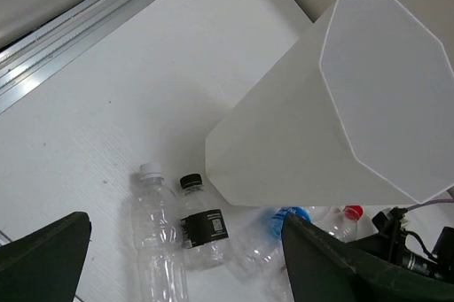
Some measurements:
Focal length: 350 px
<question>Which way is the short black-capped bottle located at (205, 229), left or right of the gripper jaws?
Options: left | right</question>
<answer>right</answer>
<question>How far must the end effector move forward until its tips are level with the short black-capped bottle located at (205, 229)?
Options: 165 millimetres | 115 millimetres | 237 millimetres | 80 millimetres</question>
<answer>165 millimetres</answer>
